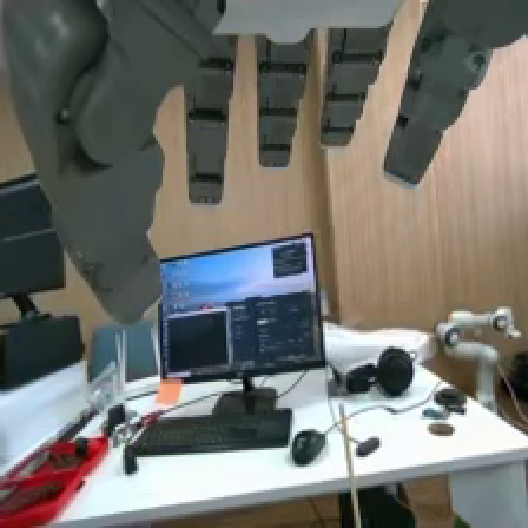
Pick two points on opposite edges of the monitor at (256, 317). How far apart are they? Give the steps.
Actual size ≈ 52.5 cm
Edges: (162, 325), (319, 312)
Size in the image = sqrt((319 - 162)^2 + (325 - 312)^2) = 158 px
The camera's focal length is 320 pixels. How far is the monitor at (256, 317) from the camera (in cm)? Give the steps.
Distance = focal length * actual size / size in the image = 320 * 52.5 / 158 = 106.3 cm
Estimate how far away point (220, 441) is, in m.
0.829
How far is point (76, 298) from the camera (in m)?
2.659
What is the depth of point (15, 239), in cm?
112.3
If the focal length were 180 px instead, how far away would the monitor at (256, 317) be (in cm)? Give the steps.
Distance = focal length * actual size / size in the image = 180 * 52.5 / 158 = 59.8 cm
